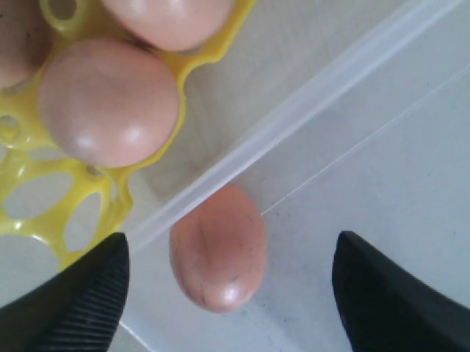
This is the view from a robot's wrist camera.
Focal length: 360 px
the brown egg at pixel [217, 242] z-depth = 14 cm
